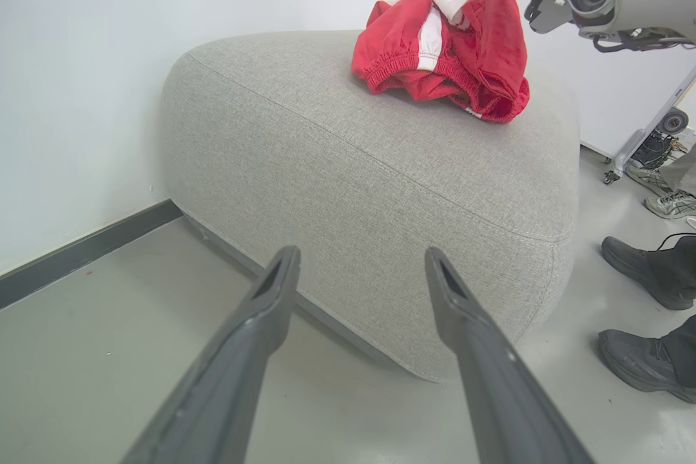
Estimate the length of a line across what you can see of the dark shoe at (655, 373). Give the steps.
True size ~ 9.4 cm
Endpoints: (651, 391), (663, 345)
Size in the image = sqrt((663 - 651)**2 + (391 - 345)**2) = 48 px
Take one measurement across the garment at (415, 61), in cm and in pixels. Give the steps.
True size ~ 19.6 cm
Endpoints: (352, 61), (526, 61)
Size in the image = 526 - 352 = 174 px
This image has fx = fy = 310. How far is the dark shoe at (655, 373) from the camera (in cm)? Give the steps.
Depth = focal length * true size / size in the image = 310 * 9.4 / 48 = 60.7 cm
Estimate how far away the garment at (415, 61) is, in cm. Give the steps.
Depth = focal length * true size / size in the image = 310 * 19.6 / 174 = 34.9 cm
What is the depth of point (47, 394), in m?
0.36
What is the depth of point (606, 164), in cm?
152.8
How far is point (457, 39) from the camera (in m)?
0.33
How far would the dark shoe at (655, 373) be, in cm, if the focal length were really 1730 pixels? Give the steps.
Depth = focal length * true size / size in the image = 1730 * 9.4 / 48 = 338.8 cm
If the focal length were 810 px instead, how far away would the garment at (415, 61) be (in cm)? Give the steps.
Depth = focal length * true size / size in the image = 810 * 19.6 / 174 = 91.2 cm
